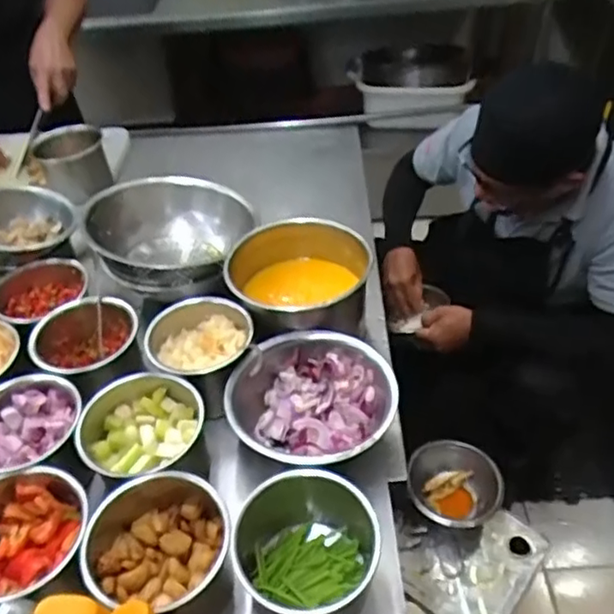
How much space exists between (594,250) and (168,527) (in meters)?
0.911

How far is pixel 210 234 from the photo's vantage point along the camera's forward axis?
91.6cm

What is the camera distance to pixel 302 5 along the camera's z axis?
2028 mm

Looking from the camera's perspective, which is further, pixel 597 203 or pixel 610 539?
pixel 610 539

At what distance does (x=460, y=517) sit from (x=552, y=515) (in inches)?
17.80

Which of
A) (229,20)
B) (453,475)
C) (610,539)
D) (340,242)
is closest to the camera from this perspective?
(340,242)

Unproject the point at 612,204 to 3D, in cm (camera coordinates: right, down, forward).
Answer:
(53.7, -18.0, 110.0)

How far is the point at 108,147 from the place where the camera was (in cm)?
123.6

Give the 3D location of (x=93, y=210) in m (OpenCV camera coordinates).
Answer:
(-0.292, -0.132, 0.854)

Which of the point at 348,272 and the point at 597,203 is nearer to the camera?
the point at 348,272

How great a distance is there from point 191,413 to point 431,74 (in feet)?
5.884

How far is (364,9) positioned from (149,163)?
3.535 ft

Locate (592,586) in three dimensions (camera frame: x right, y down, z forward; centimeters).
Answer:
(65.1, 63.5, 142.3)

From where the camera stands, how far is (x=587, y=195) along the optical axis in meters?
1.052

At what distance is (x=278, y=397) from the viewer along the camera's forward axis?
690mm

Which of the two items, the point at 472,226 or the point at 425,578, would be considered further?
the point at 472,226

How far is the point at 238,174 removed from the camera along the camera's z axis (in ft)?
4.190

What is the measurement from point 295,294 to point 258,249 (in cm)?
8.2

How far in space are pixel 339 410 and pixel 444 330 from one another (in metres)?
0.531

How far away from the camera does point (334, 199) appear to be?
1255 millimetres

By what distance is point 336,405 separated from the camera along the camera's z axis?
0.698 meters

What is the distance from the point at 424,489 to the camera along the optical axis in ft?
3.919

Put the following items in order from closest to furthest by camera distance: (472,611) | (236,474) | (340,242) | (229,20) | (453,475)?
(236,474), (340,242), (472,611), (453,475), (229,20)
